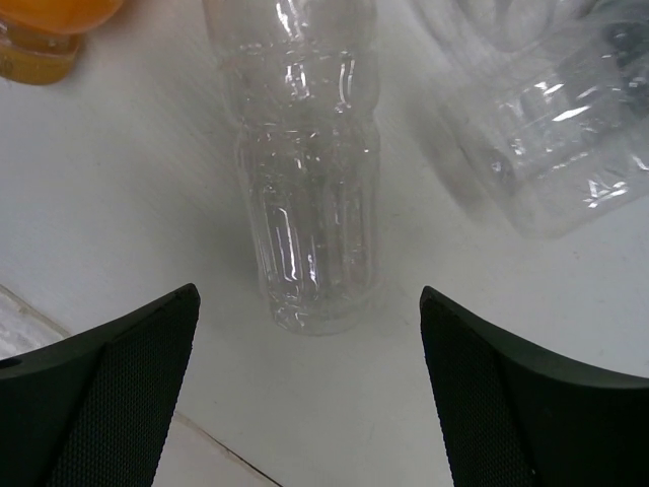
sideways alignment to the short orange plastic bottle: left: 11 cm
